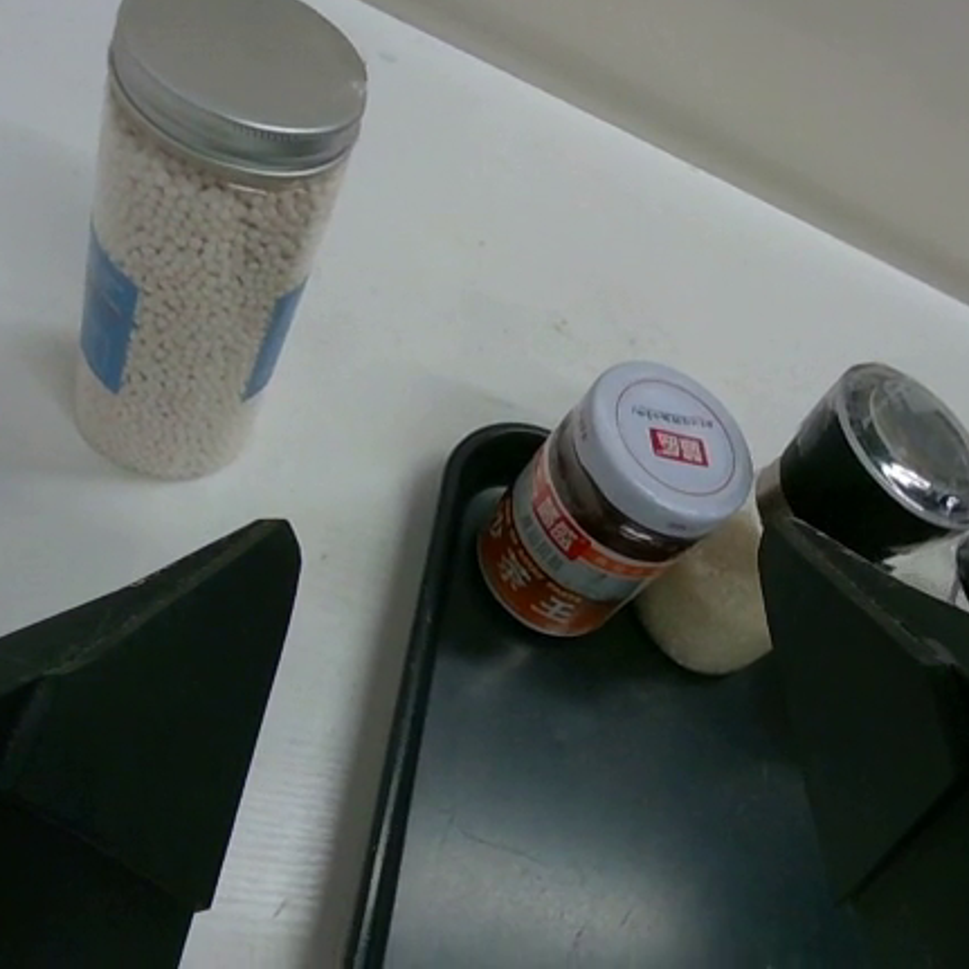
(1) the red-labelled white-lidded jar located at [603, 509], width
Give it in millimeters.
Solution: about 58 millimeters
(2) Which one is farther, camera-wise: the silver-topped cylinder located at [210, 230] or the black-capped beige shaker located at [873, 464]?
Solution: the black-capped beige shaker
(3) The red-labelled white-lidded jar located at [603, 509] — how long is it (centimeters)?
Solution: about 10.6 centimeters
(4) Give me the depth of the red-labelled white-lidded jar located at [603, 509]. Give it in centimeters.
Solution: about 27.0 centimeters
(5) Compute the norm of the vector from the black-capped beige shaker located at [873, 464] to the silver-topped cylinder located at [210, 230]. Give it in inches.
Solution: about 7.7 inches
